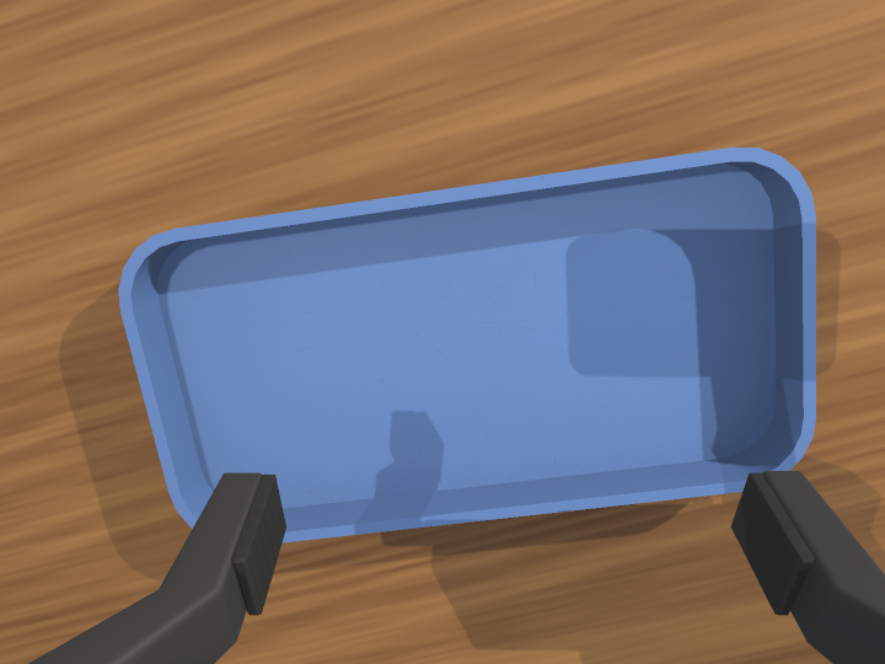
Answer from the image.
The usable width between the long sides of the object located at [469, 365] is 3.4 in.
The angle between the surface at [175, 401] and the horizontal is 90 deg.
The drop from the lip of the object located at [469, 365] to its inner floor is 0.6 in.
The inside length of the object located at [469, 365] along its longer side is 6.9 in.
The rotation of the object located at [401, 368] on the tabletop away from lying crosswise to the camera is 8 deg.
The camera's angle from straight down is 13 deg.
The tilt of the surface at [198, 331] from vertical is 90 deg.
